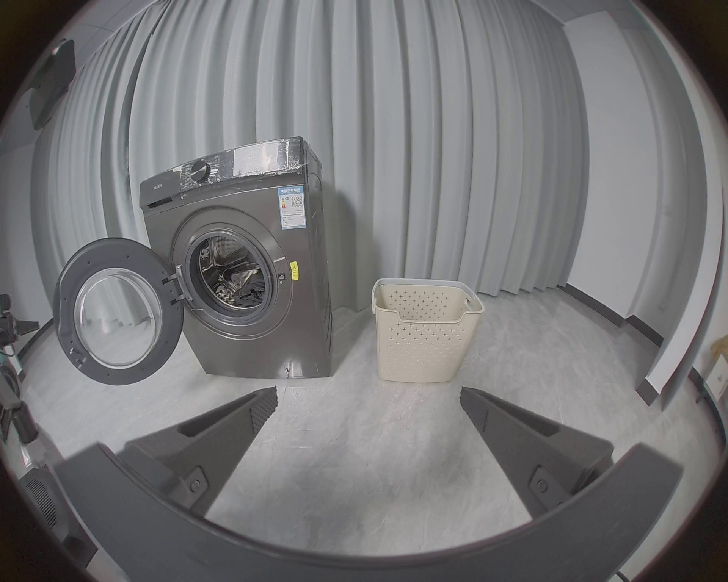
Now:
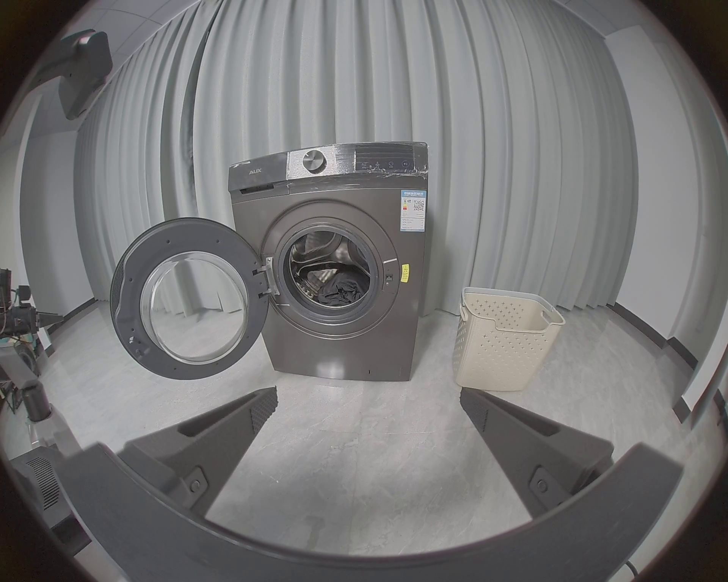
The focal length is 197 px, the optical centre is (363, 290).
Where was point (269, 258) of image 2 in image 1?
[177, 266]
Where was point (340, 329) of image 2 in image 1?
[250, 329]
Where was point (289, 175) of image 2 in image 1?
[182, 187]
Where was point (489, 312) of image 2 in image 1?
[411, 303]
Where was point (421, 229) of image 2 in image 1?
[302, 225]
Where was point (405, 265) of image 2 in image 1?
[293, 262]
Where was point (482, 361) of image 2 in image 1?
[397, 354]
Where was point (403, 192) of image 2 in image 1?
[280, 190]
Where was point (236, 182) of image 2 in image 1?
[145, 198]
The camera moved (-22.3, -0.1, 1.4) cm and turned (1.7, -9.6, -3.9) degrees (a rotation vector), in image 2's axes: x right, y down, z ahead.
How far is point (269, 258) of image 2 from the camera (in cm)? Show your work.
Match in image 1: (177, 266)
Lens distortion: too large to triangulate
Depth: about 59.8 cm
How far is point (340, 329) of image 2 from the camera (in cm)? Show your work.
Match in image 1: (250, 329)
Lens distortion: too large to triangulate
Depth: about 67.6 cm
